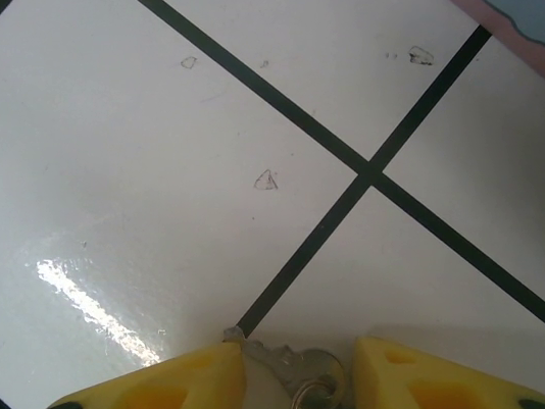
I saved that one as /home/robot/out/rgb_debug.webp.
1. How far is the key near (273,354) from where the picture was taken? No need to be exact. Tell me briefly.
Roughly 94 millimetres.
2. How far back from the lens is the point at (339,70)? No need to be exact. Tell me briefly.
Looks like 98 millimetres.
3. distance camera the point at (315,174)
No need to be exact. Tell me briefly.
Roughly 96 millimetres from the viewpoint.
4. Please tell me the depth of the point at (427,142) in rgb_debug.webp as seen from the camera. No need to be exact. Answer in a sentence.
I'd estimate 95 millimetres.
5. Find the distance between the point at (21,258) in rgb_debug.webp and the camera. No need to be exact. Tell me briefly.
Depth: 100 millimetres.
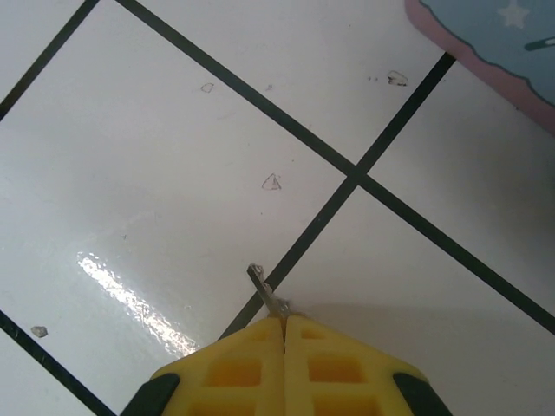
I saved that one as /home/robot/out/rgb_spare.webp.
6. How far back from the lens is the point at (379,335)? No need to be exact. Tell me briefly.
Close to 96 millimetres.
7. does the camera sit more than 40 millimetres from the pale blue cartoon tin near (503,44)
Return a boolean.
true
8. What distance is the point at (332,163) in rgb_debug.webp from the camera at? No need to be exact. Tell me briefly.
Estimated at 96 millimetres.
